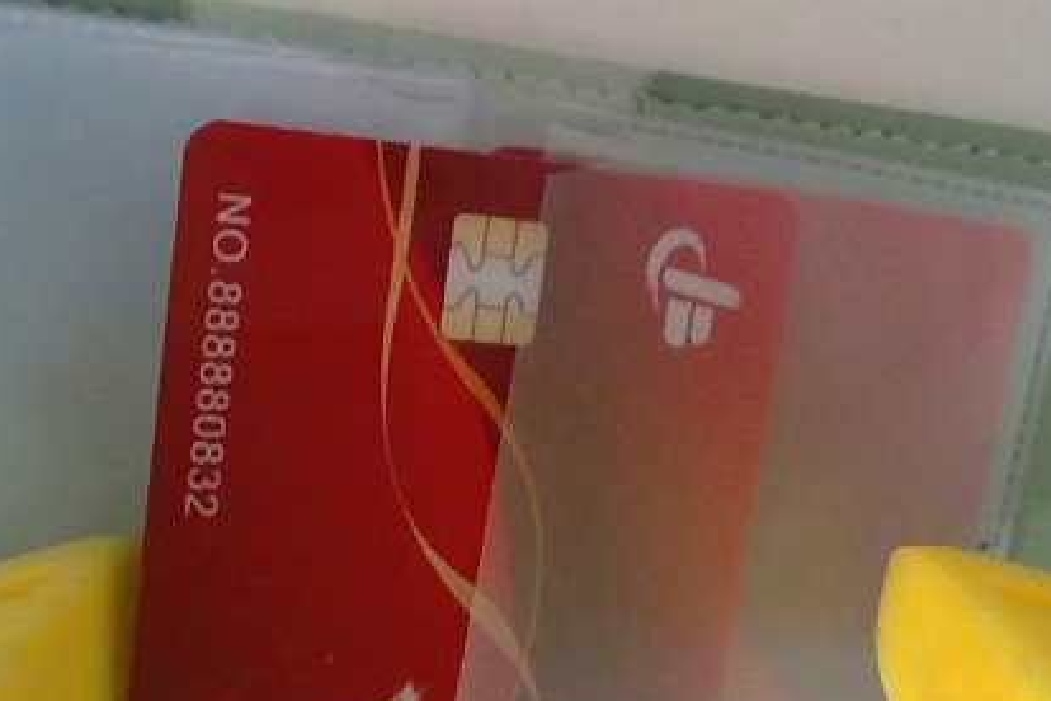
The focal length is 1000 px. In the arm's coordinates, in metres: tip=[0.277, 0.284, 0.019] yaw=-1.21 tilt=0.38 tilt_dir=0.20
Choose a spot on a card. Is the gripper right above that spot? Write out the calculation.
Card: pixel (354, 516)
Going straight down, the gripper lands at: (521, 594)
Error right in the picture ~ -0.014 m
Error up in the picture ~ 0.012 m
Picture right, in the arm's axes = (cos(yaw), sin(yaw)) = (cos(-1.21), sin(-1.21)) = (0.353, -0.936)
Picture up, in the arm's axes = (-sin(yaw), cos(yaw)) = (0.936, 0.353)
Move = error right * picture right + error up * picture up = -0.014 * (0.353, -0.936) + 0.012 * (0.936, 0.353) = (0.006, 0.017) m
New position = tip + move = (0.277, 0.284) + (0.006, 0.017) = (0.283, 0.301) m
Length of the move = sqrt(0.006**2 + 0.017**2) = 0.018 m
Lined up (within 0.02 m)? 0.018 < 0.02, so yes
